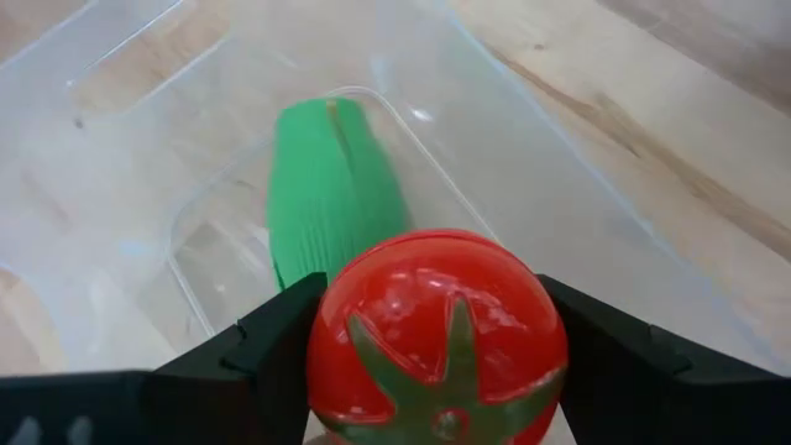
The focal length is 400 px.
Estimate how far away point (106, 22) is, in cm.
20.9
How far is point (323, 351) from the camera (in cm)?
7.0
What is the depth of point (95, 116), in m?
0.198
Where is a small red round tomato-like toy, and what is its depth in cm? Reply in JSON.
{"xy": [438, 352], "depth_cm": 6.5}
